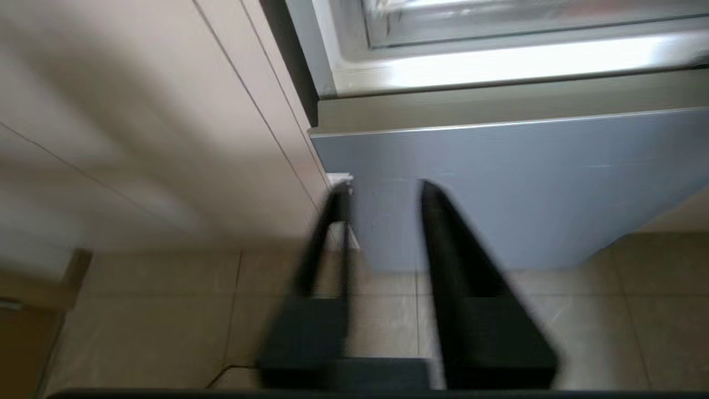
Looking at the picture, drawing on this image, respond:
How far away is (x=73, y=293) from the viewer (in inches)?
49.85

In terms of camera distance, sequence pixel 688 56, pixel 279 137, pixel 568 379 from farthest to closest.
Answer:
pixel 568 379, pixel 279 137, pixel 688 56

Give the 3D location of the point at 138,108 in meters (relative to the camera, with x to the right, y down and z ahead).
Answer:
(-0.345, -0.139, 0.569)

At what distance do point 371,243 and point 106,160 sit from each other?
1.920 ft

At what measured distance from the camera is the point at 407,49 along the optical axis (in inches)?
17.92

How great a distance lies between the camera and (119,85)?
20.58 inches

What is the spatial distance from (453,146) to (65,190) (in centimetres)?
87.0

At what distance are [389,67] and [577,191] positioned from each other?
40.7 centimetres

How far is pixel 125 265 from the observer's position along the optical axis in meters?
1.324

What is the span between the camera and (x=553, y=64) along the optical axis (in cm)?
45.4

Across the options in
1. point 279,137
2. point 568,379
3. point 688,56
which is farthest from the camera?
point 568,379

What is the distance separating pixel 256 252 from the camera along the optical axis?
4.140 feet

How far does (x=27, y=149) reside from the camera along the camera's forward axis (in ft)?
2.208

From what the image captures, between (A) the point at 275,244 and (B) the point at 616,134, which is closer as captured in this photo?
(B) the point at 616,134

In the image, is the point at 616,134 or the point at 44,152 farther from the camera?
the point at 44,152

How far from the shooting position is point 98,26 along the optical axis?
0.433 meters

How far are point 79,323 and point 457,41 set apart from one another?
1.551 meters

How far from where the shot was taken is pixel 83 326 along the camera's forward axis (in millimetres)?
1282

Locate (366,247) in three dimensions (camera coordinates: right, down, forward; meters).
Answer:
(0.028, 0.125, 0.893)

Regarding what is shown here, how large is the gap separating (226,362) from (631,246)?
1.317m

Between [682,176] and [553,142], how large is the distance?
267mm

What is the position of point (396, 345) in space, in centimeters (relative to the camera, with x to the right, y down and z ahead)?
(12.4, 44.9, 108.0)

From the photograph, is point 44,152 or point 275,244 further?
point 275,244
